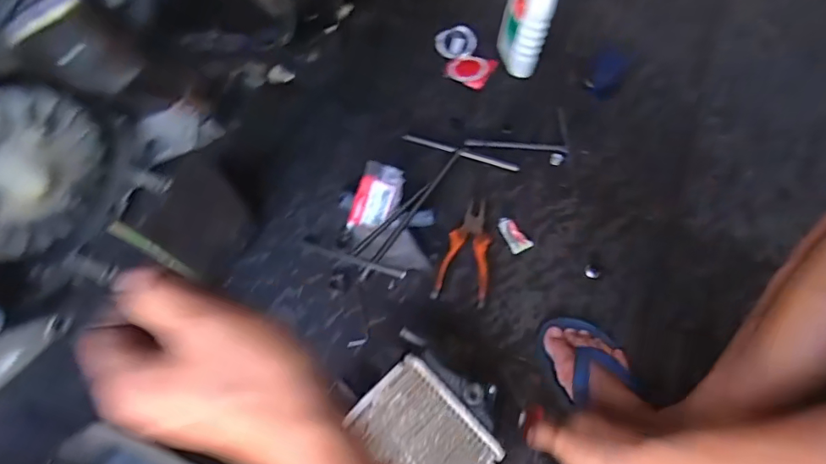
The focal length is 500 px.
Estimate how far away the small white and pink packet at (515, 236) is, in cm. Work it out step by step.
Endpoints: (504, 217), (524, 251)
Physical size ≈ 5.8 cm
Size in the image = sqrt((524 - 504)^2 + (251 - 217)^2) = 39 px
Distance = focal length * physical size / size in the image = 500 * 5.8 / 39 = 74.4 cm
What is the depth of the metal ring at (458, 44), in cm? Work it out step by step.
Endpoints: (434, 41), (477, 41)
Physical size ≈ 8.2 cm
Size in the image = 477 - 434 = 43 px
Distance = focal length * physical size / size in the image = 500 * 8.2 / 43 = 95.3 cm
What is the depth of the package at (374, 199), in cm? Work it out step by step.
Endpoints: (373, 160), (349, 230)
Physical size ≈ 10.5 cm
Size in the image = sqrt((373 - 349)^2 + (230 - 160)^2) = 74 px
Distance = focal length * physical size / size in the image = 500 * 10.5 / 74 = 70.9 cm
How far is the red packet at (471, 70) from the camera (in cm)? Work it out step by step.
Endpoints: (444, 69), (495, 69)
Physical size ≈ 9.4 cm
Size in the image = 495 - 444 = 51 px
Distance = focal length * physical size / size in the image = 500 * 9.4 / 51 = 92.2 cm
